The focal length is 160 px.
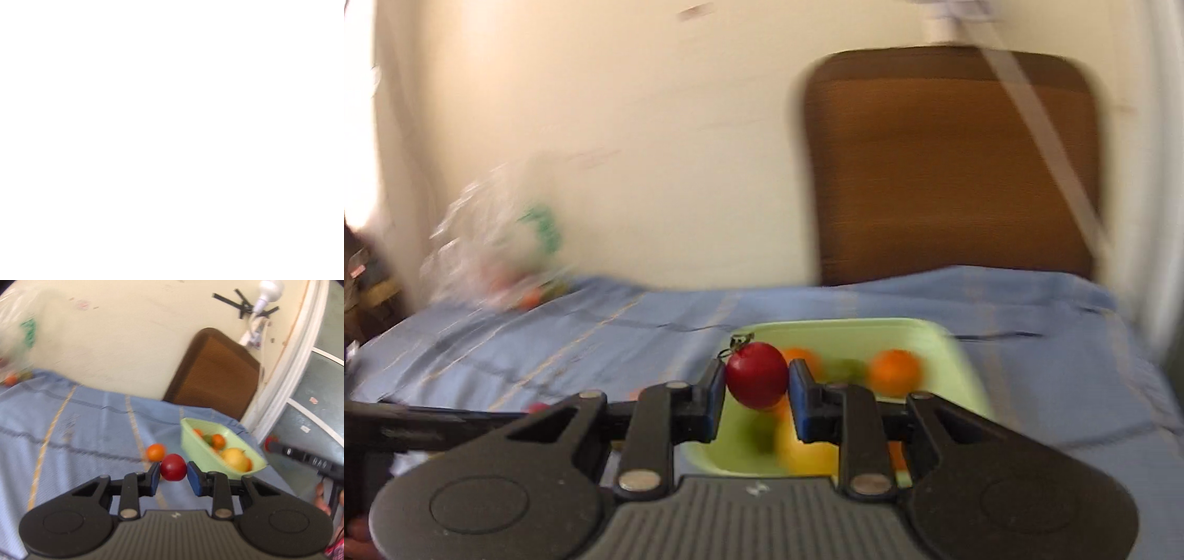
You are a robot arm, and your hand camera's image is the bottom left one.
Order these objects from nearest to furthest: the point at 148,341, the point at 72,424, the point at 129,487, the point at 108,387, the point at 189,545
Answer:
the point at 189,545 → the point at 129,487 → the point at 72,424 → the point at 148,341 → the point at 108,387

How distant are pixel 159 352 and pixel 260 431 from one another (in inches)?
21.63

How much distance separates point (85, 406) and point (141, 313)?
0.28 m

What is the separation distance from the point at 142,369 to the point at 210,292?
0.33 metres

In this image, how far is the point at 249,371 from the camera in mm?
545

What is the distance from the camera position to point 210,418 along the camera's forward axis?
0.58 meters

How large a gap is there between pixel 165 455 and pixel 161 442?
2.83 inches

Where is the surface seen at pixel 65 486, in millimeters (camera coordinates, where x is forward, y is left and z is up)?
(141, 126, -66)

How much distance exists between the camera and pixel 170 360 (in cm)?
44.9

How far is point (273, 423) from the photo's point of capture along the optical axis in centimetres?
61.3

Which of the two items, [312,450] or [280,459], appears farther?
[280,459]

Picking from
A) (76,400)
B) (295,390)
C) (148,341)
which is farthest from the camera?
(295,390)

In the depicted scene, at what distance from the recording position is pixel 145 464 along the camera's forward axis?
0.812 feet

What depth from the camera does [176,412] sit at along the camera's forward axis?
0.48 metres

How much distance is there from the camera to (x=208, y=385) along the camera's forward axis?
1.715 feet

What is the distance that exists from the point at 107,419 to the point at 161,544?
1.002 feet

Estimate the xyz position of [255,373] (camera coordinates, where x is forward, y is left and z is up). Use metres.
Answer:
(0.566, -0.323, 0.221)

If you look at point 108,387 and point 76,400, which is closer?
point 76,400

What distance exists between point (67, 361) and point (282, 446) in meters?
0.53

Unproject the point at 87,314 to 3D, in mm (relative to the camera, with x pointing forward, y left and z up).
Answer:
(284, 229, 293)

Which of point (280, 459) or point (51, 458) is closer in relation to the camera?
point (51, 458)

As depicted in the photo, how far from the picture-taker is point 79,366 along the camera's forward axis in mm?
360

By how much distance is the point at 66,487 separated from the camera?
0.14m
